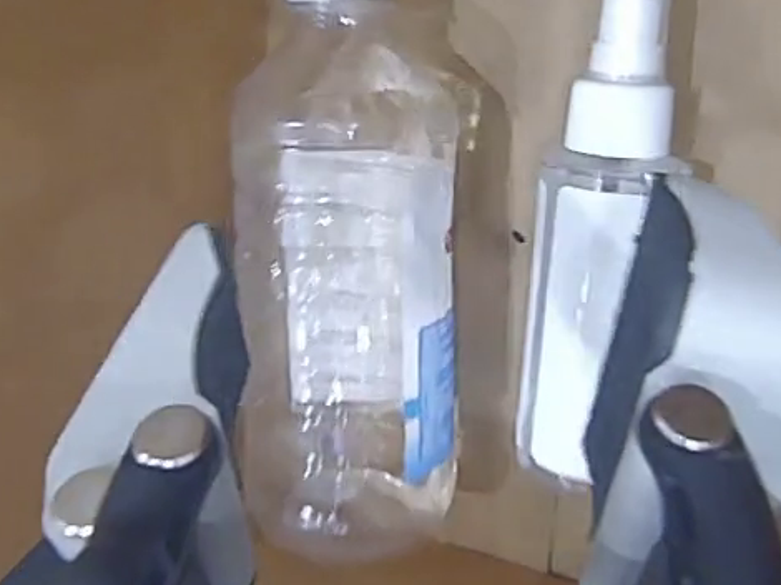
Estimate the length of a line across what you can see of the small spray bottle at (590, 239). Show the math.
Real size ≈ 13.3 cm
Endpoints: (521, 458), (667, 1)
Size in pixels = √((667 − 521)² + (458 − 1)²) = 480 px
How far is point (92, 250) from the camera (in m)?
0.207
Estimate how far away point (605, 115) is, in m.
0.201
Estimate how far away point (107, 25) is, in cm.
19.9
